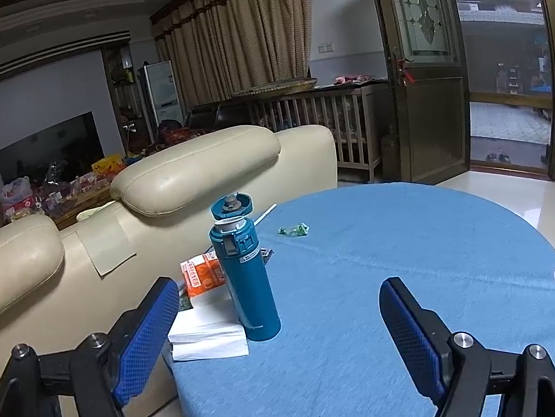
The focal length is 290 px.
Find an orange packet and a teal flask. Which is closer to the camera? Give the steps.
Orange packet: pixel (202, 278), depth ≈ 51.3 cm
Teal flask: pixel (247, 276), depth ≈ 39.3 cm
Comparison: 39.3 < 51.3
Closer: teal flask
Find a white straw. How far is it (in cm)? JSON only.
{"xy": [266, 213], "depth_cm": 88.3}
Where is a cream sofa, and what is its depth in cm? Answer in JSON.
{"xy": [88, 247], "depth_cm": 54.8}
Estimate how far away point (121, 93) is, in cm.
376.7
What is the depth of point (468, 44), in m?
2.02
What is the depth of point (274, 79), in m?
3.19
